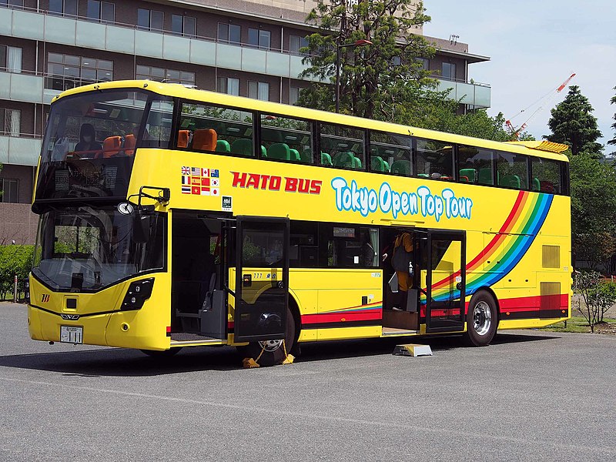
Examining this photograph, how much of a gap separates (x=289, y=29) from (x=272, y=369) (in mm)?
47674

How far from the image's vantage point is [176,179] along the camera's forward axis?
14.6 m

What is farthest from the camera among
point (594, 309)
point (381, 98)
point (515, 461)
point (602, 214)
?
point (602, 214)

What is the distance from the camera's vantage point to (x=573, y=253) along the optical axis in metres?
71.2

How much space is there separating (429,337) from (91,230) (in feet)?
35.3

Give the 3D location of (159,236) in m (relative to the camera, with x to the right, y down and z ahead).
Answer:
(-2.16, 0.08, 14.40)

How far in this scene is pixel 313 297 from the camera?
16828mm

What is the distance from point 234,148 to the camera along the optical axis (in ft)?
51.2

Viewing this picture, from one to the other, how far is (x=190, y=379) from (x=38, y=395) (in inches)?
109

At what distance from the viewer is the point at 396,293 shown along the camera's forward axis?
63.4 ft

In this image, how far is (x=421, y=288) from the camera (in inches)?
764

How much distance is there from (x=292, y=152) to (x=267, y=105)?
907 mm

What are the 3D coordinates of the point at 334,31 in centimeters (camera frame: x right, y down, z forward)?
(116, -871, 4328)

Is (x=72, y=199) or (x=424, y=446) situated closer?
(x=424, y=446)

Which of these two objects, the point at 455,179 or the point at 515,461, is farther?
the point at 455,179

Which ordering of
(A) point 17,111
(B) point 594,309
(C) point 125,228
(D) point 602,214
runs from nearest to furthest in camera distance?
(C) point 125,228 < (B) point 594,309 < (A) point 17,111 < (D) point 602,214

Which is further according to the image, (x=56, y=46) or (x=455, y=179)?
(x=56, y=46)

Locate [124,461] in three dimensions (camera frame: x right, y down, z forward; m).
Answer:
(-1.45, 1.82, 7.79)

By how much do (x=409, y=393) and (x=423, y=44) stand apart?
3240cm

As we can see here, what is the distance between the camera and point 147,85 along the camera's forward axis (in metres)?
14.6

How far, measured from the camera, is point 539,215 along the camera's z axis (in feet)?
73.3

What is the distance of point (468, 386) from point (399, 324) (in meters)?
5.90

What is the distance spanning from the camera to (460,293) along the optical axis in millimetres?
20156
